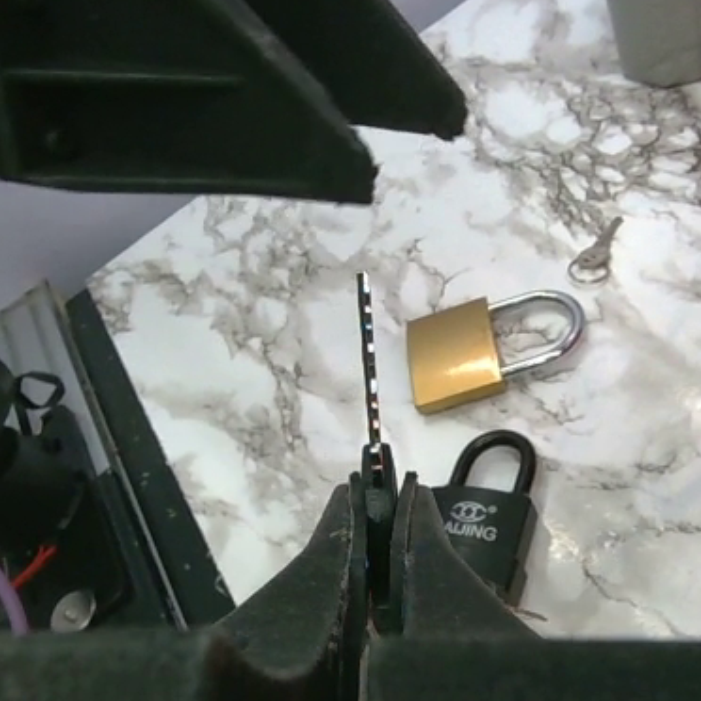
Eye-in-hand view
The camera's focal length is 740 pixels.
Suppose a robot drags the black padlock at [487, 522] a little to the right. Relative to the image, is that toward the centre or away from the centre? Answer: away from the centre
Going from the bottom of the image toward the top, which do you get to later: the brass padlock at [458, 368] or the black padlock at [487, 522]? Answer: the brass padlock
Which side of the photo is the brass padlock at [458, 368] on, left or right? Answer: right
